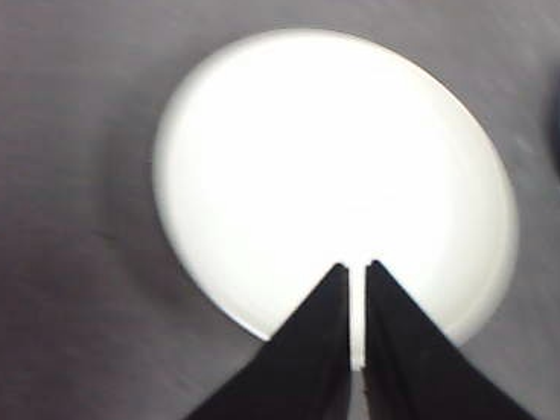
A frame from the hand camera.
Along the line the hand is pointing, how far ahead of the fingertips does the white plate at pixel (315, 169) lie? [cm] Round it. 26 cm
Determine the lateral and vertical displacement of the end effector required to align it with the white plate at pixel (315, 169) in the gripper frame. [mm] 26 mm to the left / 99 mm down
